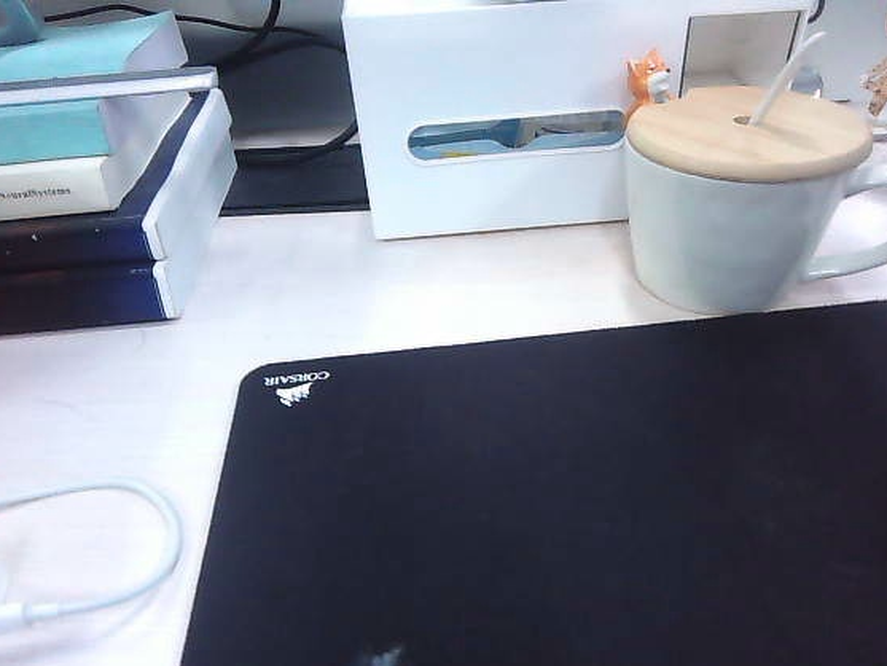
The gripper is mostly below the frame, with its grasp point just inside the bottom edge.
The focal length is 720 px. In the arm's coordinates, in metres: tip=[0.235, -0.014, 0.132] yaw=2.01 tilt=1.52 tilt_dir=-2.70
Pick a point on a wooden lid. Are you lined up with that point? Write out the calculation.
Wooden lid: pixel (750, 144)
Spot straight below the gripper: below the image
Gap right in the image: about 0.131 m
Gap up in the image: about 0.258 m
Image right, in the arm's axes = (cos(yaw), sin(yaw)) = (cos(2.01), sin(2.01)) = (-0.425, 0.905)
Image up, in the arm's axes = (-sin(yaw), cos(yaw)) = (-0.905, -0.425)
Move = gap right * image right + gap up * image up = 0.131 * (-0.425, 0.905) + 0.258 * (-0.905, -0.425) = (-0.289, 0.009) m
New position = tip + move = (0.235, -0.014) + (-0.289, 0.009) = (-0.054, -0.005) m
Length of the move = sqrt((-0.289)^2 + 0.009^2) = 0.289 m
Lined up (within 0.02 m)? 0.289 >= 0.02, so no
